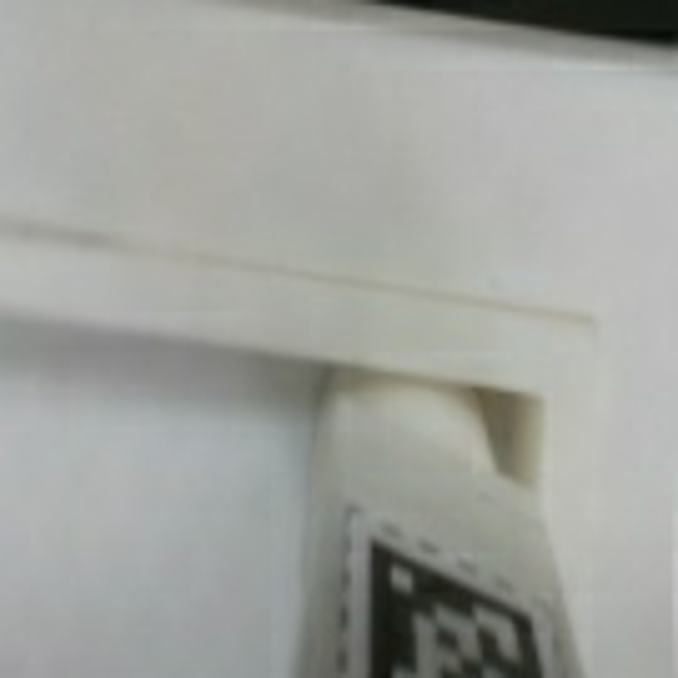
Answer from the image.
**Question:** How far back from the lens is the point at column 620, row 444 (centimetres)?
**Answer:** ~12.1 cm

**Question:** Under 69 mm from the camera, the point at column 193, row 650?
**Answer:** no

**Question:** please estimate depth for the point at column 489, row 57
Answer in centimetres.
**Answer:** ~11.3 cm

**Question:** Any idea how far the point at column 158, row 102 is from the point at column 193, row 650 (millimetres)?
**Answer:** ~70 mm

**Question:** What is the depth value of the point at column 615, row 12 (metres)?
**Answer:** ~0.138 m

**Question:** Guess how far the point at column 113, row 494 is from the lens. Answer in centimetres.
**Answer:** ~15.5 cm

